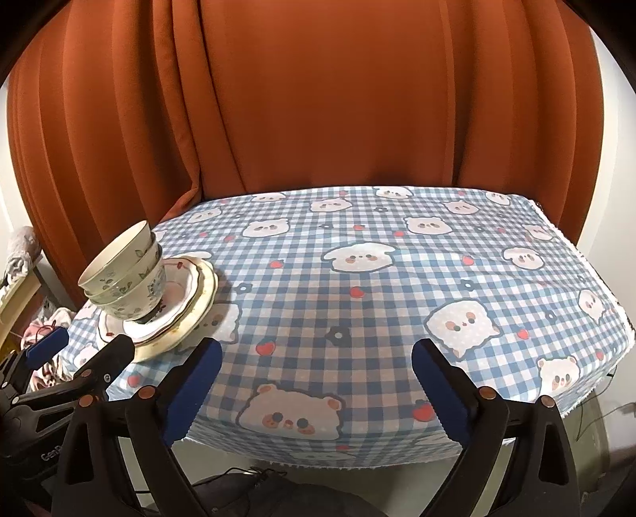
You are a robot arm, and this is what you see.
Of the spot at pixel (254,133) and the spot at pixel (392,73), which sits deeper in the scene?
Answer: Of the spot at pixel (254,133) and the spot at pixel (392,73), the more remote from the camera is the spot at pixel (254,133).
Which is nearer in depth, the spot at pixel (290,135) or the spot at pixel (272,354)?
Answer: Depth-wise, of the spot at pixel (290,135) and the spot at pixel (272,354), the nearer is the spot at pixel (272,354).
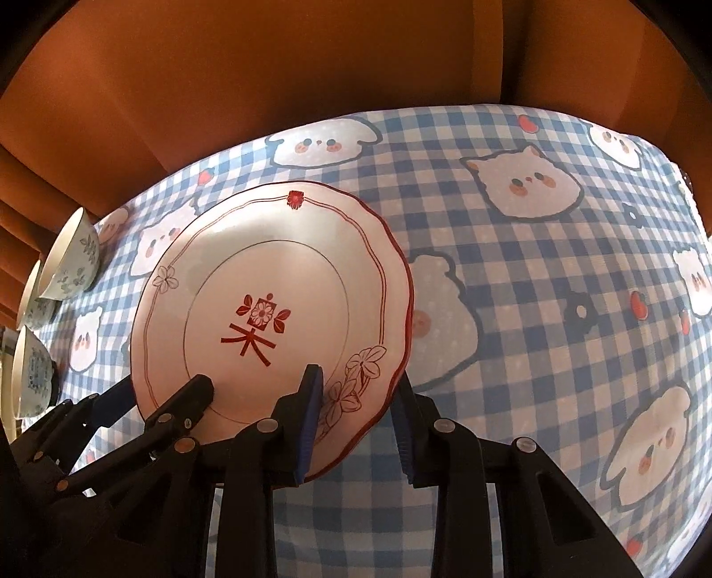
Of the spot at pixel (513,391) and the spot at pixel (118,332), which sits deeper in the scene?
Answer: Of the spot at pixel (513,391) and the spot at pixel (118,332), the more remote from the camera is the spot at pixel (118,332).
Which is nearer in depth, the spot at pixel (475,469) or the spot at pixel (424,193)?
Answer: Depth-wise, of the spot at pixel (475,469) and the spot at pixel (424,193), the nearer is the spot at pixel (475,469).
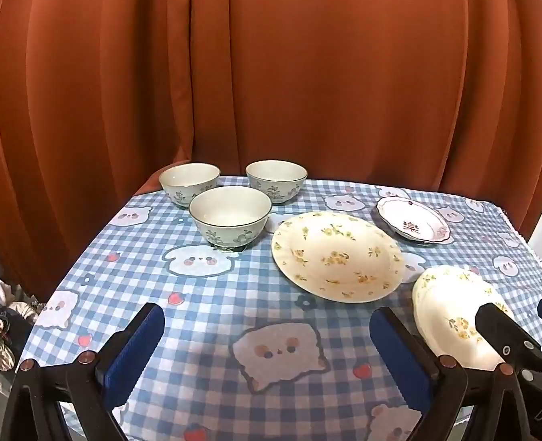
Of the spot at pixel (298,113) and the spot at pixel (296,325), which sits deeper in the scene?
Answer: Of the spot at pixel (298,113) and the spot at pixel (296,325), the more remote from the camera is the spot at pixel (298,113).
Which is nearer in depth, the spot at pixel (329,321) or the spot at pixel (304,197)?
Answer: Depth-wise, of the spot at pixel (329,321) and the spot at pixel (304,197), the nearer is the spot at pixel (329,321).
